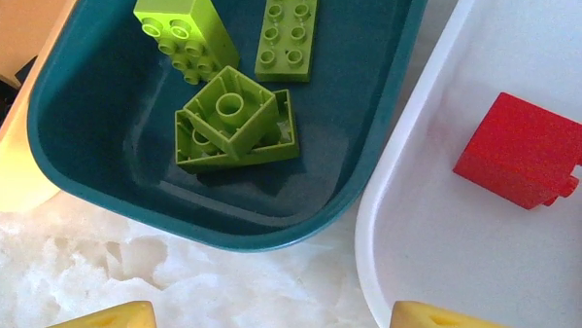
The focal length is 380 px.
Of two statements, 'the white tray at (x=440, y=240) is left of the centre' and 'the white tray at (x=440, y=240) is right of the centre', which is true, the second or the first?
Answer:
the second
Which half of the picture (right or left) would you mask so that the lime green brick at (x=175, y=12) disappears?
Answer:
left
